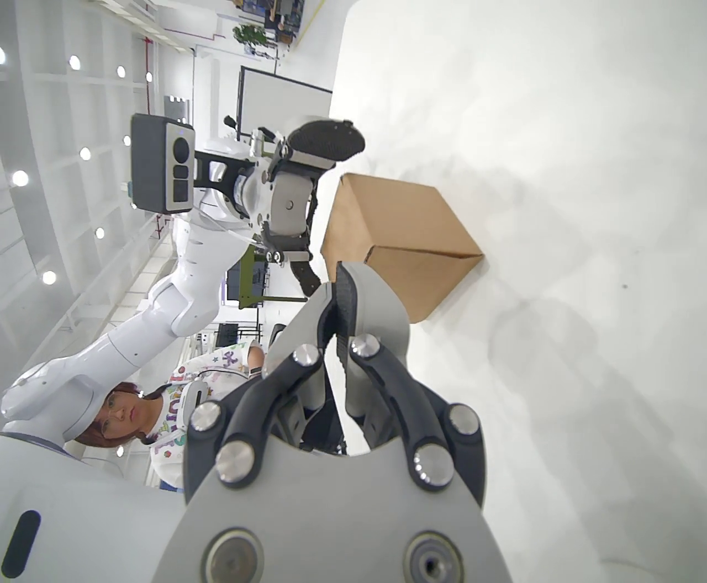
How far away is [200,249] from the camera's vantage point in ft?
1.287

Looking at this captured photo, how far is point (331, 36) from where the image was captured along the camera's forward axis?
239.0cm

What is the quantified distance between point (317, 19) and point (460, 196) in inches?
152.29

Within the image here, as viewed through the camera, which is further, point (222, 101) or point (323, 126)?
point (222, 101)

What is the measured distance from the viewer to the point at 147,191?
0.184 m

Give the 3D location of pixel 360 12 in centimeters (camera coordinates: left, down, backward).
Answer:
(-1.8, -39.8, -38.6)

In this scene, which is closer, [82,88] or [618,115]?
[618,115]

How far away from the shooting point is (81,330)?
4.172 meters

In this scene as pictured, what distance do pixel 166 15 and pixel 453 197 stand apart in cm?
625.5

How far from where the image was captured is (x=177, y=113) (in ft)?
16.149

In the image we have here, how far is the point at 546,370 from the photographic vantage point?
5.17 inches

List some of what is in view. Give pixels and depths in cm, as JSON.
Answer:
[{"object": "carton", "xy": [394, 237], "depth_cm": 16.1}]

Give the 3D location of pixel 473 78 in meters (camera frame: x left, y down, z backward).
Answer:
(-0.091, -0.142, -0.186)

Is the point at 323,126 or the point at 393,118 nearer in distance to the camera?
the point at 323,126

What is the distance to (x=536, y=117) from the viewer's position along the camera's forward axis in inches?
5.57

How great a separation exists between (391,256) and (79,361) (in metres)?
0.597

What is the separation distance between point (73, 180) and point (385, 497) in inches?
227.52

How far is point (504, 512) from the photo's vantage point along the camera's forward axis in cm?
14.6
